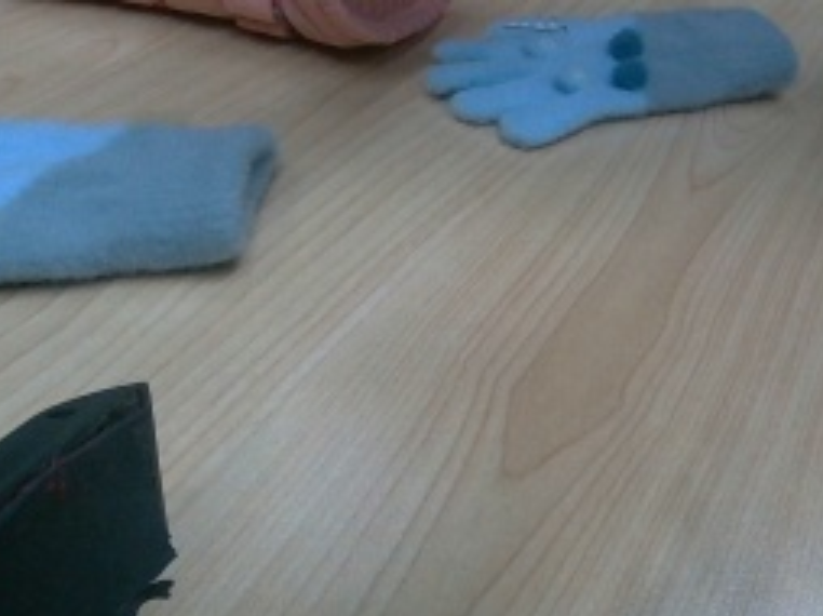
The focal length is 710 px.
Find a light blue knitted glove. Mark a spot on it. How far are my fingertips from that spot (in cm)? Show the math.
Where the fingertips would meet: at (500, 436), depth ≈ 11.4 cm
Light blue knitted glove: at (558, 72), depth ≈ 25.0 cm
Forward = object depth − fingertip depth = 25.0 − 11.4 = 13.6 cm
Right of the fingertips ≈ 3.3 cm
Down from the fingertips ≈ -12.0 cm
Straight-line distance = √(forward² + right² + down²) = √(13.6² + 3.3² + (-12.0)²) = 18.4 cm
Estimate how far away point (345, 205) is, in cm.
20.4
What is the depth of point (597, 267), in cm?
19.1
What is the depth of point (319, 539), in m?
0.132
